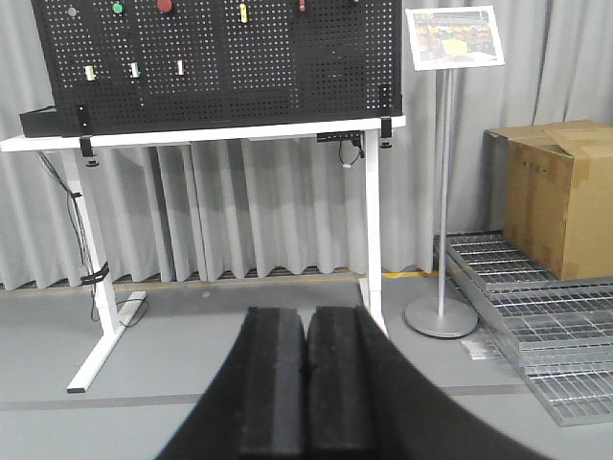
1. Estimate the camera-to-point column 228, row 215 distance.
2.18 meters, roughly.
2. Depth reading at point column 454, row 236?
Point column 454, row 236 sits about 2.31 meters away.
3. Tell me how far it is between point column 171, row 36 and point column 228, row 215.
Approximately 1.00 meters.
